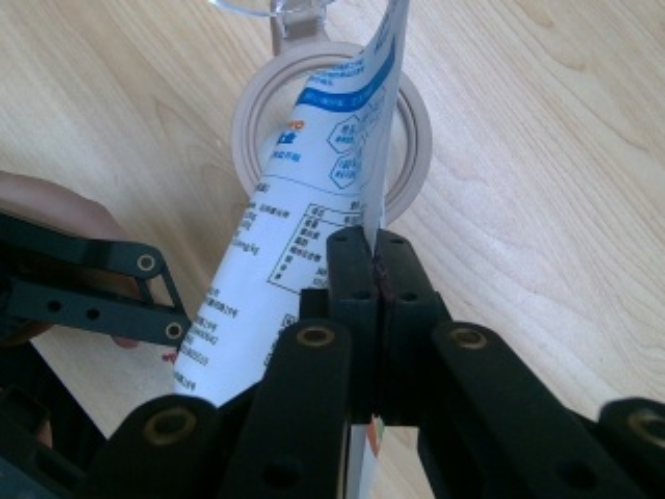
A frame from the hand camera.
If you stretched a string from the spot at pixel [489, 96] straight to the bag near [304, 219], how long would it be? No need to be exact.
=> About 0.19 meters apart.
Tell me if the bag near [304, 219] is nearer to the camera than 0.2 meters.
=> Yes.
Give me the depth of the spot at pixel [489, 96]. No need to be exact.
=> About 0.28 meters.
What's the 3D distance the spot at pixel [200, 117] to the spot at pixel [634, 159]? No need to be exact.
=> Just about 0.27 meters.
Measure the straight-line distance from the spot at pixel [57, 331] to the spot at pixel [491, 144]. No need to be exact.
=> Just about 0.28 meters.
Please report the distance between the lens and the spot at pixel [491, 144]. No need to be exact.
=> It's roughly 0.28 meters from the lens.
